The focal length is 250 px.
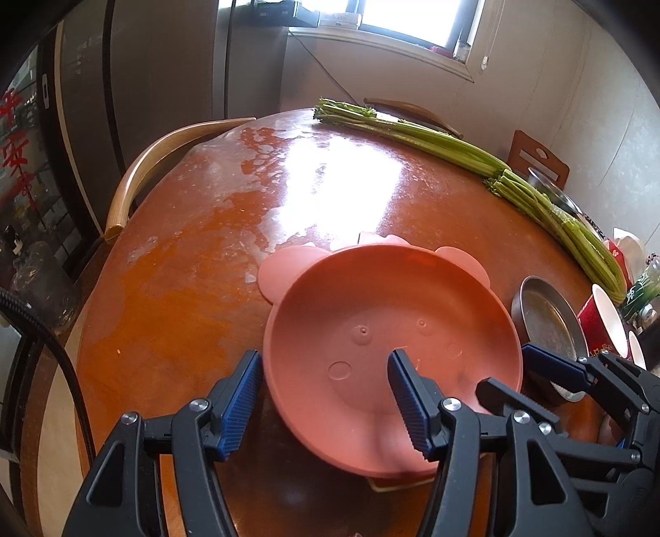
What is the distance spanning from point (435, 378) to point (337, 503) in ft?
0.305

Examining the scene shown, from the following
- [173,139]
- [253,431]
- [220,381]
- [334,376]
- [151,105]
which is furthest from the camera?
[151,105]

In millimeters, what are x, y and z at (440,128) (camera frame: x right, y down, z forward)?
(552, -782, 965)

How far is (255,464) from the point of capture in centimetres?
10.2

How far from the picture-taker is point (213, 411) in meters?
0.073

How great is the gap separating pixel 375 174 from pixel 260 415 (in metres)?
0.295

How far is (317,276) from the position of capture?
14.4 cm

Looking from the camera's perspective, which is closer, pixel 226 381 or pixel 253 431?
pixel 226 381

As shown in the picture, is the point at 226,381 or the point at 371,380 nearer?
the point at 226,381

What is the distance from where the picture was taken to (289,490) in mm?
97

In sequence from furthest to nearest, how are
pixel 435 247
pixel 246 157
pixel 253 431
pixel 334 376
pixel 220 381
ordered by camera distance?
pixel 246 157 → pixel 435 247 → pixel 334 376 → pixel 253 431 → pixel 220 381

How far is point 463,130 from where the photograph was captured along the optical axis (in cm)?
99.1

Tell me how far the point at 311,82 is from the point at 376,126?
2.947ft

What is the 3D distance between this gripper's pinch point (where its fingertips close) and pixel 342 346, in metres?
0.016

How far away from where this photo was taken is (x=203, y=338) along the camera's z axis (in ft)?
0.452

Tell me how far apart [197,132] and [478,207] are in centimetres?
56.8

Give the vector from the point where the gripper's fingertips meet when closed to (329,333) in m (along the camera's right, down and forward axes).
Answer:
(0.001, -0.009, 0.015)

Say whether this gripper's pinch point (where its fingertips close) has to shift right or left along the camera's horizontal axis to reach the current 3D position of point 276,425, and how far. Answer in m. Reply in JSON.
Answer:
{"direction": "left", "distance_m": 0.027}

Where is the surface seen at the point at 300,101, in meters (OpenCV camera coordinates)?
(-0.137, -0.941, 1.012)

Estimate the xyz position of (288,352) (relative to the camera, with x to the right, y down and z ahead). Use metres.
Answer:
(-0.020, 0.032, 0.124)

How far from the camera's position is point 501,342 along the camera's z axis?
136 millimetres

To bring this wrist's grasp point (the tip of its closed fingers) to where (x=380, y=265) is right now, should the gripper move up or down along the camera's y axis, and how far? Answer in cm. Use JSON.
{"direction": "up", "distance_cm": 5.0}

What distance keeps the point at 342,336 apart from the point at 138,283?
15.2 centimetres

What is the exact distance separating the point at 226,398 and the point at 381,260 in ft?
0.403

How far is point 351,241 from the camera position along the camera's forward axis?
211 mm

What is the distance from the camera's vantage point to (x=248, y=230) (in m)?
0.198

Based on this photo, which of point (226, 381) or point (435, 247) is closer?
point (226, 381)
